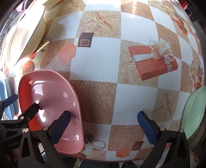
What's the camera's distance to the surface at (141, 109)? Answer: 12.5 cm.
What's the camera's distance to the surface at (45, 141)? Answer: 4.6 cm.
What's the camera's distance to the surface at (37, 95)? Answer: 13.6 cm.
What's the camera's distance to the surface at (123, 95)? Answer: 12.4 cm.
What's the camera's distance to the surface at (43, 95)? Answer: 13.7 cm.
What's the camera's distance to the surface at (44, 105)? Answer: 14.0 cm.
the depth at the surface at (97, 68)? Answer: 12.0 cm.
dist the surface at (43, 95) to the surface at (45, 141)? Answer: 12.4 cm.
